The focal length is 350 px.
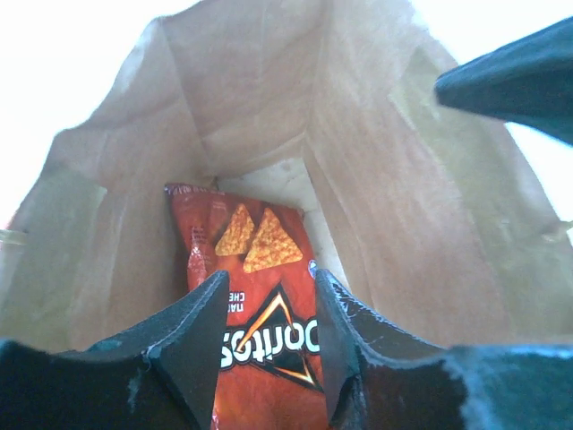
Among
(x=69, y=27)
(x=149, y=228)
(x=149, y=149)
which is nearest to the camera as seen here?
(x=149, y=149)

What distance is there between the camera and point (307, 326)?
324mm

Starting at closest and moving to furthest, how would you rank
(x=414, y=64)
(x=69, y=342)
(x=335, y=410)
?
(x=335, y=410)
(x=69, y=342)
(x=414, y=64)

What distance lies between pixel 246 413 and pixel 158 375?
0.648ft

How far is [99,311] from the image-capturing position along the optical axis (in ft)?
0.625

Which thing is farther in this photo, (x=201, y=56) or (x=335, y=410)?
(x=201, y=56)

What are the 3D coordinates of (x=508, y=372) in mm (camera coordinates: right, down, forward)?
(22, 16, 35)

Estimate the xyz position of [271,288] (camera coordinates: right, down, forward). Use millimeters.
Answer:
(-17, 64, 314)

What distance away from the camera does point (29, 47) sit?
39.3 cm

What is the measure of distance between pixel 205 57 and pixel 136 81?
2.21 inches

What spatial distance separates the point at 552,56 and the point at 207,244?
24.5 centimetres

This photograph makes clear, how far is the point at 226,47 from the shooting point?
0.210 m

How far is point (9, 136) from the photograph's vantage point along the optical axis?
413mm

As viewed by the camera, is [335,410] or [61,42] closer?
[335,410]

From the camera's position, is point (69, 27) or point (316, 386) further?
point (69, 27)

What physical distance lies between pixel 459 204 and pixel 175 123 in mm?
194

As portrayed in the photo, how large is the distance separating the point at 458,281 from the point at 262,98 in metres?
0.201

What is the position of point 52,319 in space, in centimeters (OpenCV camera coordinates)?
(-10.8, 4.6, 15.6)

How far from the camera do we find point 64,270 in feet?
0.538

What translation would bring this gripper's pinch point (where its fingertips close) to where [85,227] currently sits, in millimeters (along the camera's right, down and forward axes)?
(-97, -20, 29)

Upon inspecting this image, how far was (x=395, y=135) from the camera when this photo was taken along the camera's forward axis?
227mm

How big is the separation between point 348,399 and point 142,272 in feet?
0.619

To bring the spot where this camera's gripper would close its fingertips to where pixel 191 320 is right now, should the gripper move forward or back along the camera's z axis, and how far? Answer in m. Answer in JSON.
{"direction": "back", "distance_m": 0.051}

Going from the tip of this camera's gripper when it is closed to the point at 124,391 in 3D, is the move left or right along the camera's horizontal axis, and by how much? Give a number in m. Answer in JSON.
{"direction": "left", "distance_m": 0.022}

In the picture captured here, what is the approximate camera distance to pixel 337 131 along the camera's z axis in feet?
0.997

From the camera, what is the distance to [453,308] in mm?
220

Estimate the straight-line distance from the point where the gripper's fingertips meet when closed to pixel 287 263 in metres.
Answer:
0.189
